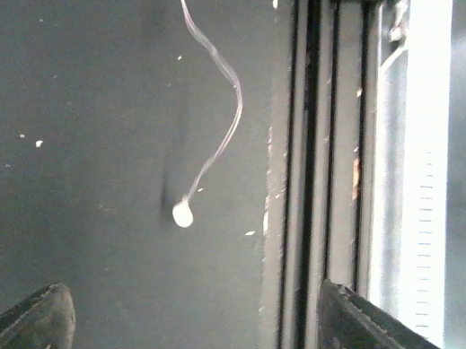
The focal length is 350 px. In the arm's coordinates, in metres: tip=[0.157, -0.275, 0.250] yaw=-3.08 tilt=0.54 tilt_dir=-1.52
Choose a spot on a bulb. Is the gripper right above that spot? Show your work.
Bulb: at (182, 214)
Going straight down, the gripper lands at: (198, 240)
Error right in the image ~ -0.016 m
Error up in the image ~ 0.024 m
Image right, in the arm's axes = (cos(yaw), sin(yaw)) = (cos(-3.08), sin(-3.08)) = (-0.998, -0.062)
Image up, in the arm's axes = (-sin(yaw), cos(yaw)) = (0.062, -0.998)
Move = error right * image right + error up * image up = -0.016 * (-0.998, -0.062) + 0.024 * (0.062, -0.998) = (0.017, -0.023) m
Goal = tip + move = (0.157, -0.275) + (0.017, -0.023) = (0.174, -0.298) m
Distance to move = sqrt(0.017**2 + (-0.023)**2) = 0.029 m
Lined up (within 0.02 m)? 0.029 >= 0.02, so no
